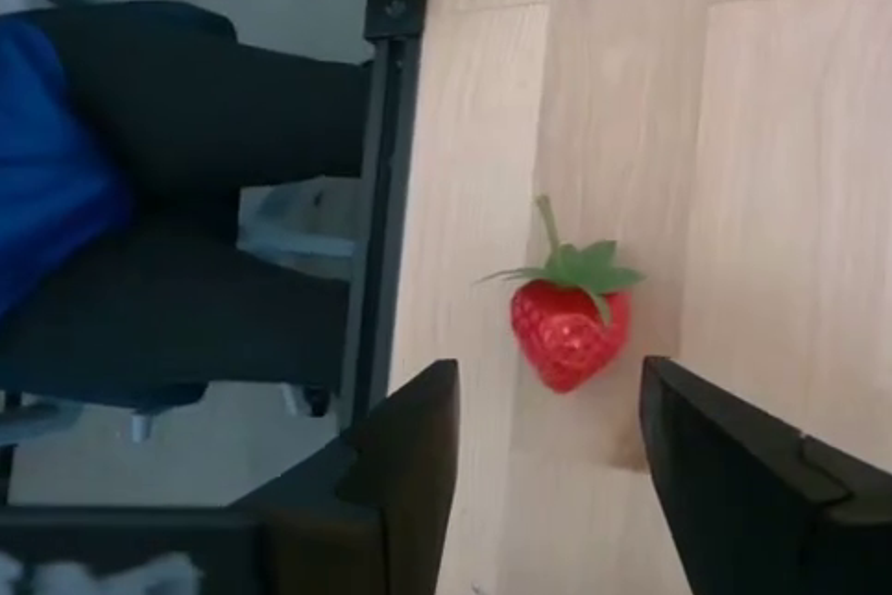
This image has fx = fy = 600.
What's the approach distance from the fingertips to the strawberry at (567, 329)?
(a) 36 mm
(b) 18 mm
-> a
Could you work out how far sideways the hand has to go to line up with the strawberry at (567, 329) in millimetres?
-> 8 mm right
